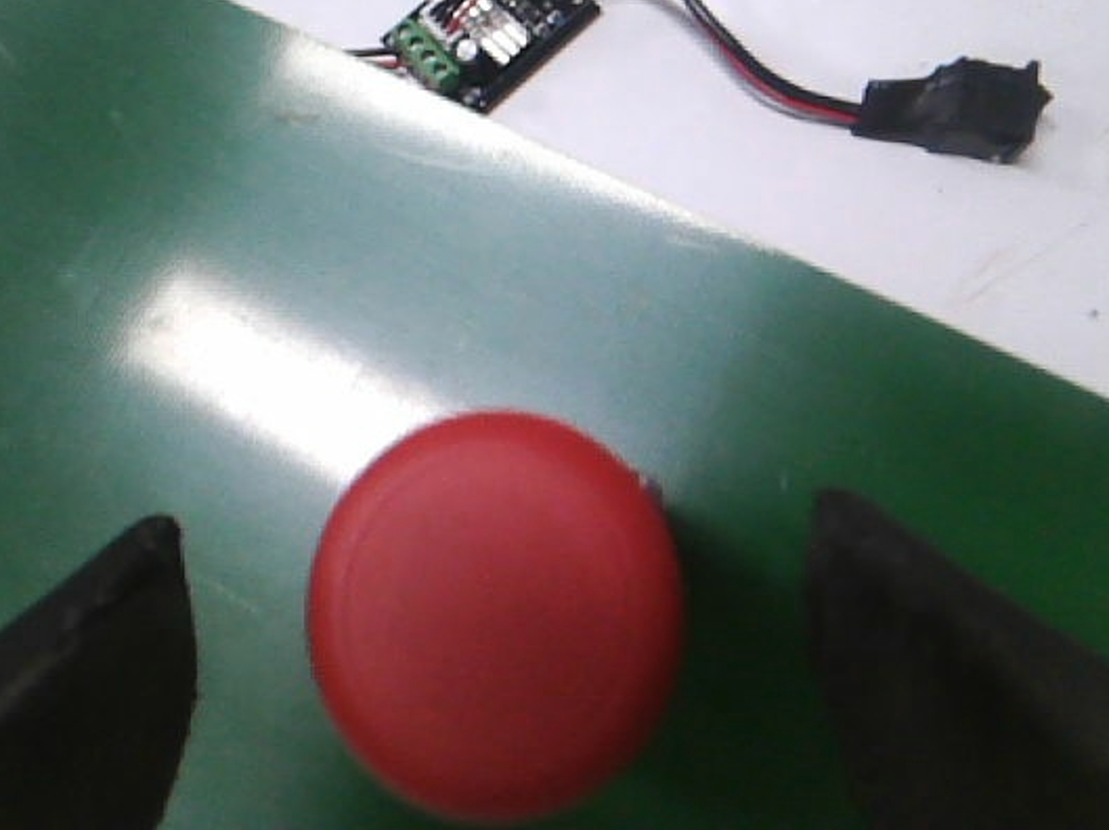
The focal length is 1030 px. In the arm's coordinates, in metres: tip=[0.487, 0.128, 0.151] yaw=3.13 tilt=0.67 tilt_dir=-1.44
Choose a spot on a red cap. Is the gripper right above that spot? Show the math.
Red cap: at (497, 610)
Going straight down, the gripper lands at: (512, 586)
Offset right in the picture ≈ 0.000 m
Offset up in the picture ≈ -0.003 m
Picture right, in the arm's axes = (cos(yaw), sin(yaw)) = (cos(3.13), sin(3.13)) = (-1.000, 0.012)
Picture up, in the arm's axes = (-sin(yaw), cos(yaw)) = (-0.012, -1.000)
Move = offset right × picture right + offset up × picture up = 0.000 × (-1.000, 0.012) + (-0.003) × (-0.012, -1.000) = (0.000, 0.003) m
Goal = tip + move = (0.487, 0.128) + (0.000, 0.003) = (0.487, 0.131) m
Distance to move = √(0.000² + 0.003²) = 0.003 m
Lined up (within 0.02 m)? 0.003 < 0.02, so yes
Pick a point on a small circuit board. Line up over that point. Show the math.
Small circuit board: at (493, 17)
Going straight down, the gripper lands at: (512, 586)
Offset right in the picture ≈ -0.014 m
Offset up in the picture ≈ 0.148 m
Picture right, in the arm's axes = (cos(yaw), sin(yaw)) = (cos(3.13), sin(3.13)) = (-1.000, 0.012)
Picture up, in the arm's axes = (-sin(yaw), cos(yaw)) = (-0.012, -1.000)
Move = offset right × picture right + offset up × picture up = -0.014 × (-1.000, 0.012) + 0.148 × (-0.012, -1.000) = (0.012, -0.148) m
Goal = tip + move = (0.487, 0.128) + (0.012, -0.148) = (0.499, -0.020) m
Distance to move = √(0.012² + (-0.148)²) = 0.148 m
Already lined up (within 0.02 m)? 0.148 ≥ 0.02, so no
